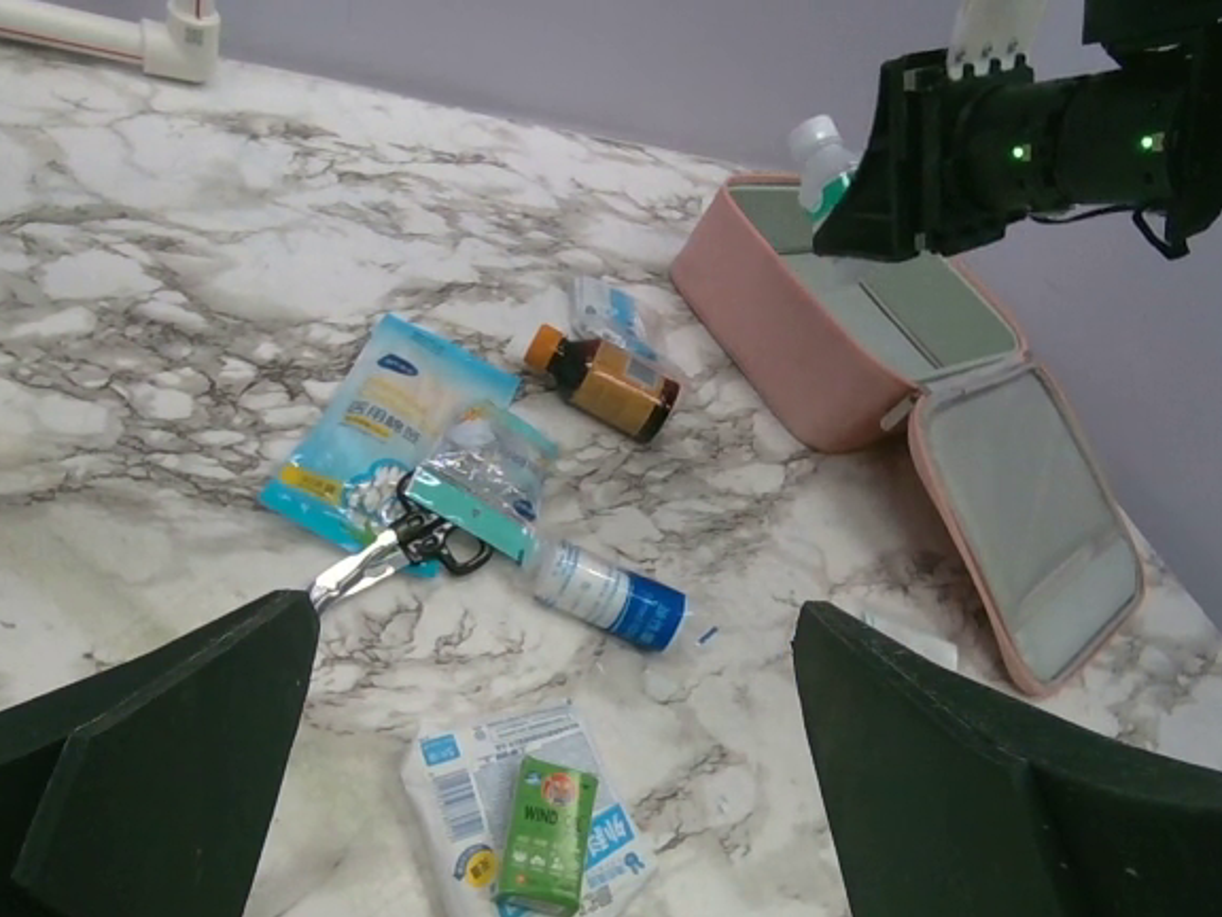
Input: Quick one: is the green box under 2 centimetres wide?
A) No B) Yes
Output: A)
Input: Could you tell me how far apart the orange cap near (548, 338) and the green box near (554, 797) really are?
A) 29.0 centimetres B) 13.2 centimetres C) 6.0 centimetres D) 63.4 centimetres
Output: A)
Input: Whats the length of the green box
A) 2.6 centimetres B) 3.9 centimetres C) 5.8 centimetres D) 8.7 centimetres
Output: C)
